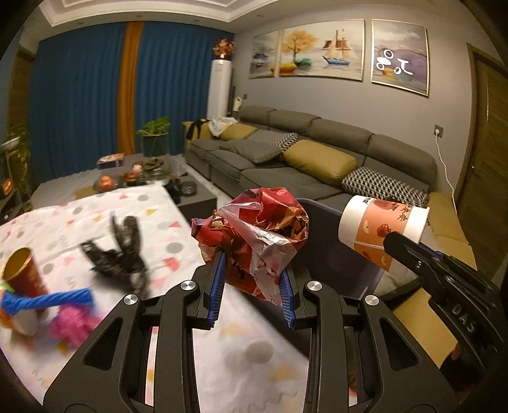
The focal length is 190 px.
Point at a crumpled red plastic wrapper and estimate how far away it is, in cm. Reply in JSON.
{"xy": [257, 228], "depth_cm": 10.1}
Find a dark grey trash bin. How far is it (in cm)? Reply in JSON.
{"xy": [330, 250], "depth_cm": 37.3}
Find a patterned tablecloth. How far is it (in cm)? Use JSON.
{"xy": [164, 223], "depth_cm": 38.0}
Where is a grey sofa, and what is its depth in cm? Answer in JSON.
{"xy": [287, 181], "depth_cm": 139.9}
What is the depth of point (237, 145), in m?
1.91
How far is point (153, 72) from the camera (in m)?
2.24
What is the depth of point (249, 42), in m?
2.40
